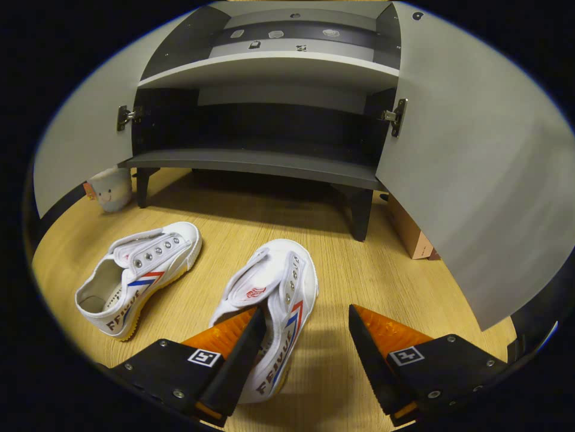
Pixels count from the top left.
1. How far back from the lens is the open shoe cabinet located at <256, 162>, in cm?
27
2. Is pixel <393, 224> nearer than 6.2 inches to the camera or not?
no
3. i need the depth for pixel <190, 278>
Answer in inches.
9
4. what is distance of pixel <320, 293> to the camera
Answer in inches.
9
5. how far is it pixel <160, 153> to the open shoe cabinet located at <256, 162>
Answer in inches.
9
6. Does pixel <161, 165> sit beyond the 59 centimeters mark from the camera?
no
